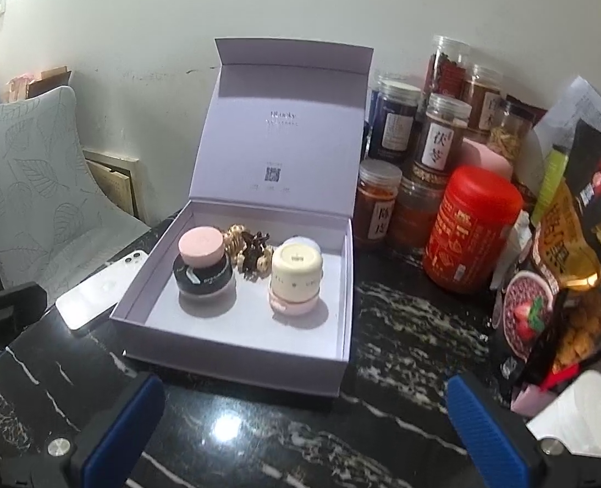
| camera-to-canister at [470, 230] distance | 37 centimetres |
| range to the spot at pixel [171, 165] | 86 centimetres |
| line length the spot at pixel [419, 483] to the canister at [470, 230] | 28 centimetres |
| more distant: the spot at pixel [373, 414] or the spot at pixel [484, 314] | The spot at pixel [484, 314] |
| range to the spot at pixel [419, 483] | 22 centimetres |
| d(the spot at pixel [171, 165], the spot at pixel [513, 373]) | 89 centimetres |
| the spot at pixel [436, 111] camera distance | 40 centimetres |
